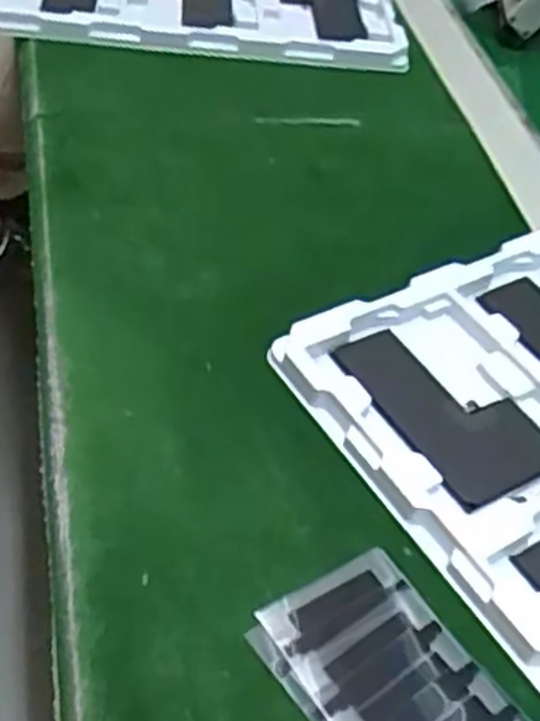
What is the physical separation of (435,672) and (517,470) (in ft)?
0.36

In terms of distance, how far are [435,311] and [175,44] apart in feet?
0.99

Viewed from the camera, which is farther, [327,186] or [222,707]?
[327,186]

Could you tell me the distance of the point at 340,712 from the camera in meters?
0.30

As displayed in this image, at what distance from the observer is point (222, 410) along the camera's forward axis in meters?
0.39

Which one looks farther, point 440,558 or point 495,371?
point 495,371

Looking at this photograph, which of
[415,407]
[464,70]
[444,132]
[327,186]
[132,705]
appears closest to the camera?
[132,705]

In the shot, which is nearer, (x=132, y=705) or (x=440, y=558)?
(x=132, y=705)

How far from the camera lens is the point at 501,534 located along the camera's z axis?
1.176ft

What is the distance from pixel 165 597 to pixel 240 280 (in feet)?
0.62

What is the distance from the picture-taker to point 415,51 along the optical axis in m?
0.66

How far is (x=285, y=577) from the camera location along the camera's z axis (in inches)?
13.24

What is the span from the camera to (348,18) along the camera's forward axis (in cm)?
73.9

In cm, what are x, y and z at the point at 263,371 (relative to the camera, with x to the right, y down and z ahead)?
(-0.4, 0.6, 41.2)

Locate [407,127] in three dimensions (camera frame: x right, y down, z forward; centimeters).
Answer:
(9.6, -16.3, 60.7)

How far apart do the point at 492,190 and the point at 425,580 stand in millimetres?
298

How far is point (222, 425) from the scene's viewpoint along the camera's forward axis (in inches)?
15.22

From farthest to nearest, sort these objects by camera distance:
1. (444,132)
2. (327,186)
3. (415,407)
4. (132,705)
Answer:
(444,132) > (327,186) > (415,407) > (132,705)

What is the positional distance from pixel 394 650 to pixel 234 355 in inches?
6.50

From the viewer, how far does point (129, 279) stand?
1.461 ft

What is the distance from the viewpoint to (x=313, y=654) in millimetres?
314

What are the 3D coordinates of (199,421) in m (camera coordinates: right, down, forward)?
(-0.034, 0.029, 0.385)

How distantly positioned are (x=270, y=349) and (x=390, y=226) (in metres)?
0.15
